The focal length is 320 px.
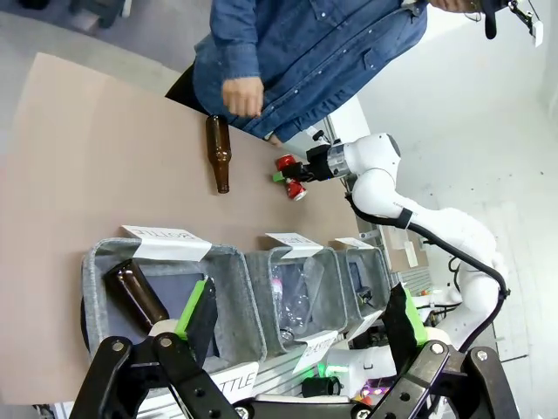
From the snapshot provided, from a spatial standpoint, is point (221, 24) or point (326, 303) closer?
point (221, 24)

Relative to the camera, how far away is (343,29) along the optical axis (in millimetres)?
623

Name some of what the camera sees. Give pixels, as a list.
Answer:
- red can (296, 188)

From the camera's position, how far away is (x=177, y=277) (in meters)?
0.550

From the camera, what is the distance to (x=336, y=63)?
702 mm

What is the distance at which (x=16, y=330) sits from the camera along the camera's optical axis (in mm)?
316

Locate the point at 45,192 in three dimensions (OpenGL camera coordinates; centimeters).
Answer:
(-36.5, 3.9, -41.8)

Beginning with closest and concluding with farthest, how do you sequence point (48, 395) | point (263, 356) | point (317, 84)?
point (48, 395), point (263, 356), point (317, 84)

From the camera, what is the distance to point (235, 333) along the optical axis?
58.8 centimetres

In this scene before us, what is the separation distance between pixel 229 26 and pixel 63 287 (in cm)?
56.4

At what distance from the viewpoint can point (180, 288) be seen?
0.550 meters

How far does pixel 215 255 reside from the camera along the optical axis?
60.1cm

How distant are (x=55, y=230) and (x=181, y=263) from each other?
0.236 m

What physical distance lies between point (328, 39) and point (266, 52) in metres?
0.148

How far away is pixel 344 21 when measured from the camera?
0.608m

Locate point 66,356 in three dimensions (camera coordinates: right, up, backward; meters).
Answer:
(-0.304, -0.207, -0.365)

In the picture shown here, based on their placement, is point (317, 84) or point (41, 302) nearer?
point (41, 302)

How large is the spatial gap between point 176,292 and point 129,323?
0.107 meters
